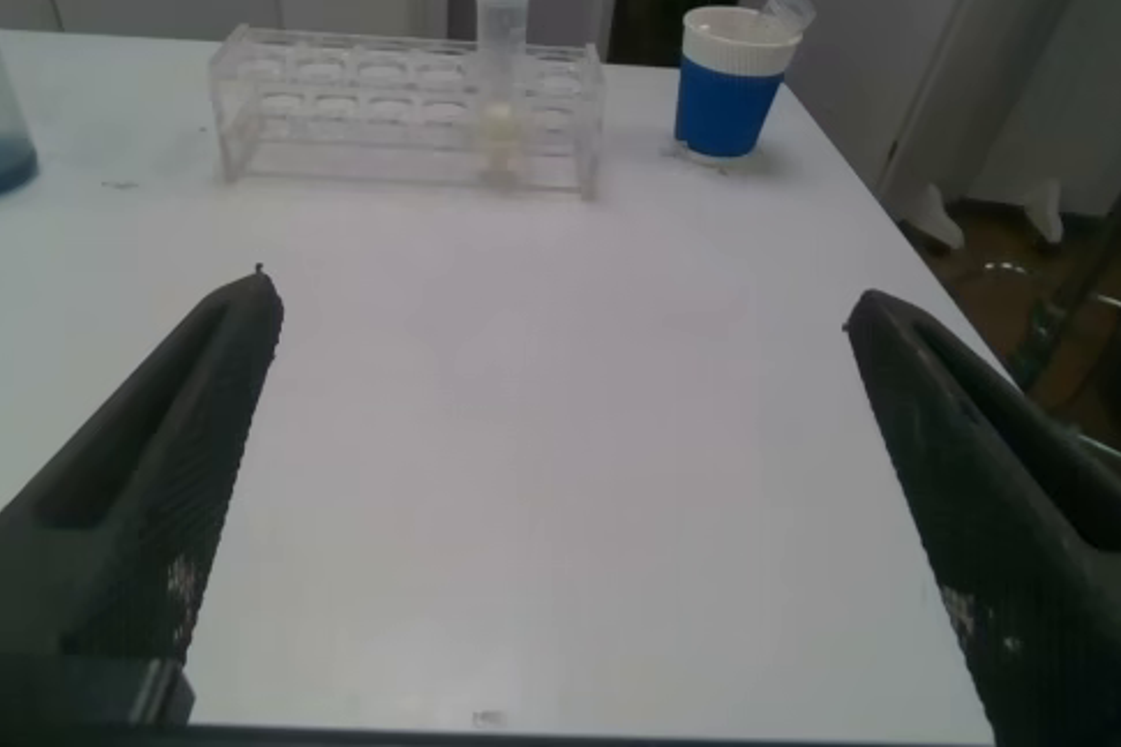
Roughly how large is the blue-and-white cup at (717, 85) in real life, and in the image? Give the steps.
Physical size ≈ 10.1 cm
Edge pixels: (689, 150), (750, 11)
Size in pixels = √((750 - 689)² + (150 - 11)²) = 152 px
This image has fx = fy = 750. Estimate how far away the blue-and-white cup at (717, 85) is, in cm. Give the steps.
Distance from the camera = focal length × physical size / size in pixels = 750 × 10.1 / 152 = 49.8 cm
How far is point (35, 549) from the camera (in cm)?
7.1
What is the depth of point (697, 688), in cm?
24.9
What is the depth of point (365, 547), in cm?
28.2
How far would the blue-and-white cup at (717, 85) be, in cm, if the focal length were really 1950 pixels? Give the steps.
Distance from the camera = focal length × physical size / size in pixels = 1950 × 10.1 / 152 = 129.6 cm
